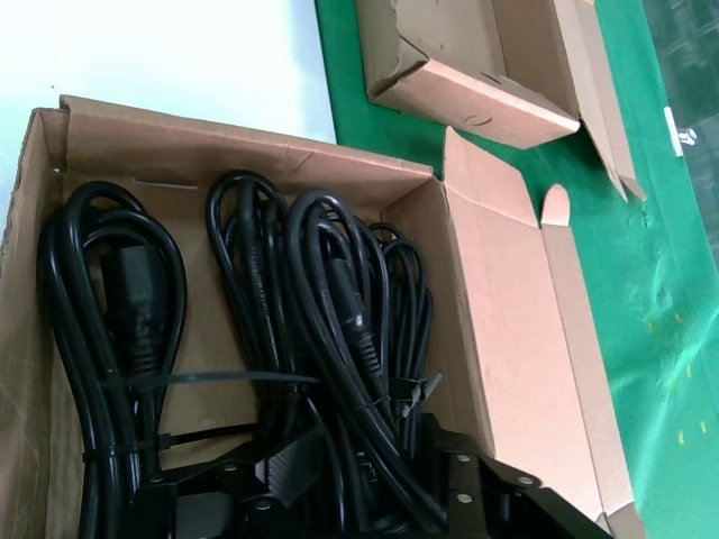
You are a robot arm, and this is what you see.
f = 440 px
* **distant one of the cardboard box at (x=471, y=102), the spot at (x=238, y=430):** the cardboard box at (x=471, y=102)
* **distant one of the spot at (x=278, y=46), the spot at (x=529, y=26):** the spot at (x=529, y=26)
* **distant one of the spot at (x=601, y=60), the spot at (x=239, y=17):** the spot at (x=601, y=60)
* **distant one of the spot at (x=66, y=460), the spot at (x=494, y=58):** the spot at (x=494, y=58)
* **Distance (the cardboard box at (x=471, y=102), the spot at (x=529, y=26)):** 16.2 centimetres
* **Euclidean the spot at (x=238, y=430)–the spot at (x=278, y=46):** 22.3 centimetres
